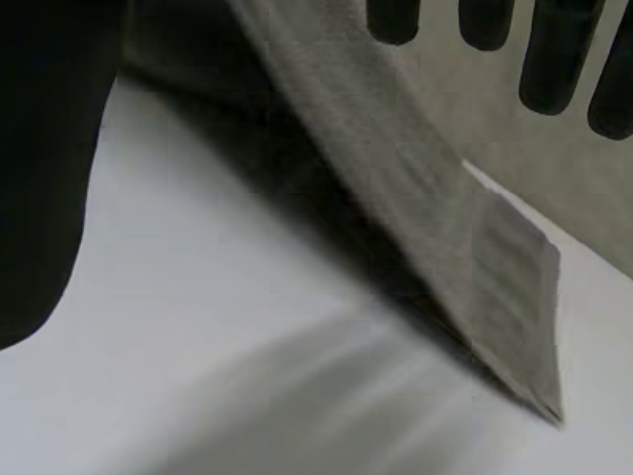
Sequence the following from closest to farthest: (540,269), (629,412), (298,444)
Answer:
(298,444) → (629,412) → (540,269)

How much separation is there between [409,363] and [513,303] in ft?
0.429

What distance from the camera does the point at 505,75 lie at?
0.613 metres

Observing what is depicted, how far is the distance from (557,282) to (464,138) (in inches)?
8.60

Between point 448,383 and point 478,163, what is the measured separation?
0.357 m

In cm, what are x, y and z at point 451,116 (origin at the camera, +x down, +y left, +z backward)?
(-12.7, -14.3, -65.4)

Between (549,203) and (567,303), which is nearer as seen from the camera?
(567,303)

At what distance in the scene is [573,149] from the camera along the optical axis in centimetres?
58.2

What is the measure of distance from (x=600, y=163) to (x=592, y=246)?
0.257 feet

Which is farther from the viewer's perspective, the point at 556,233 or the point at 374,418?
the point at 556,233

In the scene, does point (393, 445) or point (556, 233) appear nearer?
point (393, 445)

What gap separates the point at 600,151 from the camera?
0.567 meters

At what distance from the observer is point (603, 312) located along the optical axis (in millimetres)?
479

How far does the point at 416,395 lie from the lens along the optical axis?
321mm

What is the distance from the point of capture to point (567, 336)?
42.4 cm

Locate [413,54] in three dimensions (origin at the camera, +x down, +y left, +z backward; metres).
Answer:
(-0.196, -0.105, -0.671)

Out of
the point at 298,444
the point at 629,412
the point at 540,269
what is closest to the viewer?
the point at 298,444

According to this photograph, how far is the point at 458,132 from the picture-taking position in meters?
0.652

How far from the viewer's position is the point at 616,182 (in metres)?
0.563

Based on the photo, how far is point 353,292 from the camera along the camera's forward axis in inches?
14.47

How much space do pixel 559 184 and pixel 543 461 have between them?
349 mm

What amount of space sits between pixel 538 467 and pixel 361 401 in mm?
101

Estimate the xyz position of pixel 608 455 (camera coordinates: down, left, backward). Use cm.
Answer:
(12.4, -16.6, -33.6)
